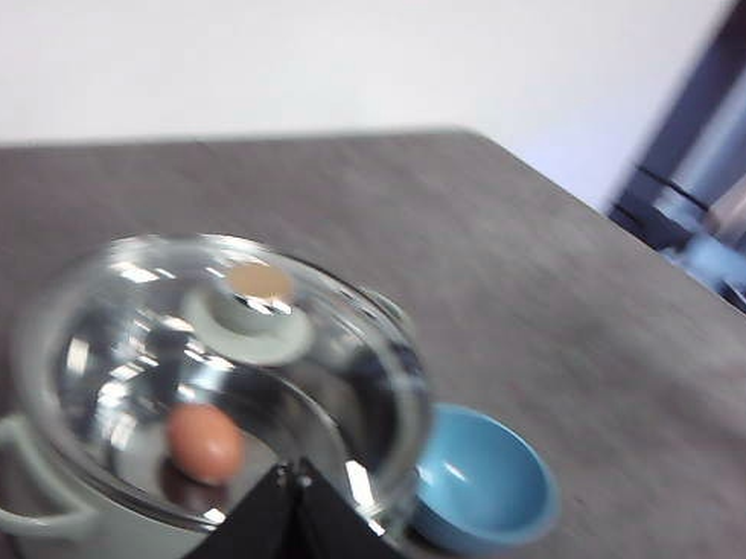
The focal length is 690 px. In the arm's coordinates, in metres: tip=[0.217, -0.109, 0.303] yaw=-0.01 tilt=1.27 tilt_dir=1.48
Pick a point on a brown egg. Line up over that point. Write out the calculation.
Brown egg: pixel (207, 444)
Where the gripper would land: below the picture
Offset right in the picture ≈ -0.002 m
Offset up in the picture ≈ 0.219 m
Picture right, in the arm's axes = (cos(yaw), sin(yaw)) = (cos(-0.01), sin(-0.01)) = (1.000, -0.010)
Picture up, in the arm's axes = (-sin(yaw), cos(yaw)) = (0.010, 1.000)
Move = offset right * picture right + offset up * picture up = -0.002 * (1.000, -0.010) + 0.219 * (0.010, 1.000) = (0.000, 0.219) m
New position = tip + move = (0.217, -0.109) + (0.000, 0.219) = (0.217, 0.110) m
Distance to move = sqrt(0.000^2 + 0.219^2) = 0.219 m
Lined up already (within 0.02 m)? 0.219 >= 0.02, so no
